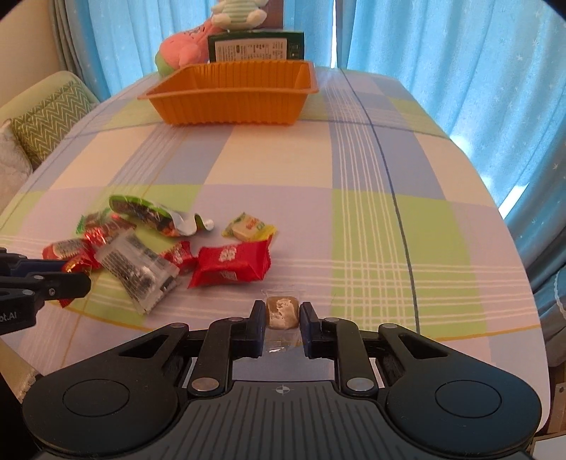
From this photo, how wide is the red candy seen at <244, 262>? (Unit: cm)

Around 3.0 cm.

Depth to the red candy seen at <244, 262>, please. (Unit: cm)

Around 19.1 cm.

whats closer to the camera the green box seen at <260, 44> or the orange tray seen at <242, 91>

The orange tray.

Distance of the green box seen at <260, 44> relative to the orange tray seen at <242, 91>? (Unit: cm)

Around 23.7 cm.

